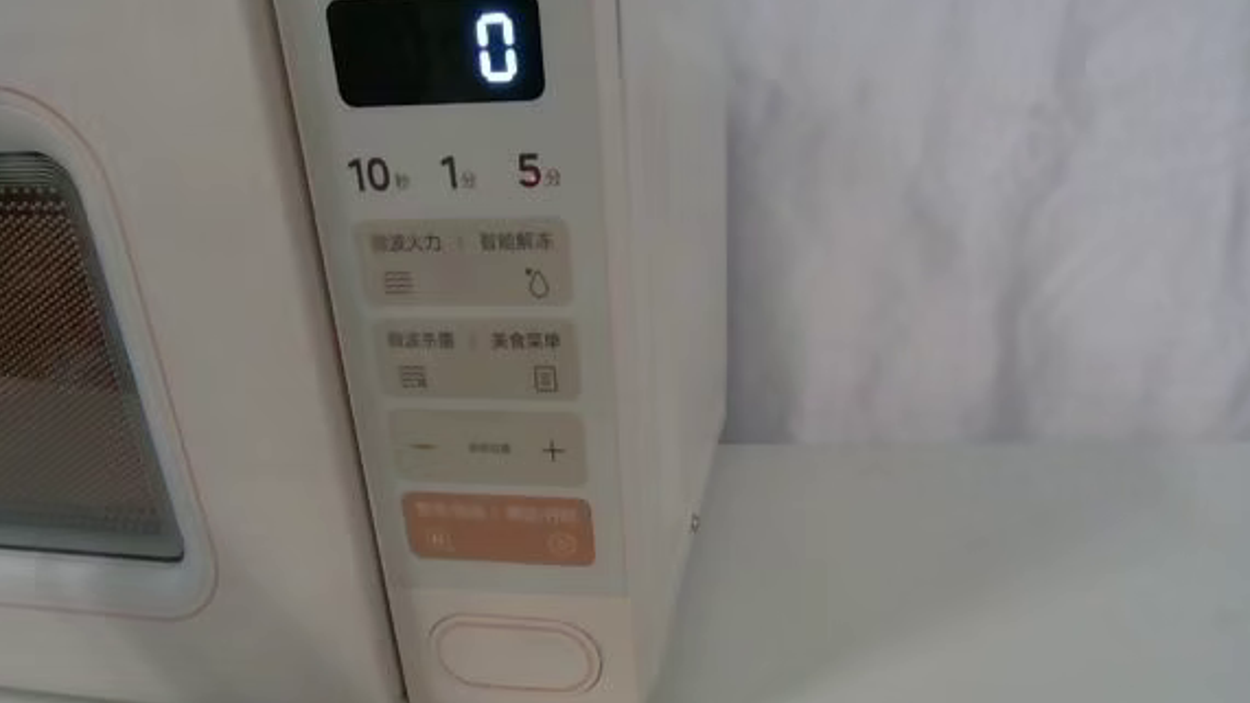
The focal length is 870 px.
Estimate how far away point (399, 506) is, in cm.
26.0
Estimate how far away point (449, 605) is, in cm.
27.3
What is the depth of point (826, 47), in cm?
50.7
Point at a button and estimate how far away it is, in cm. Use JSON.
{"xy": [517, 653], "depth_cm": 27.7}
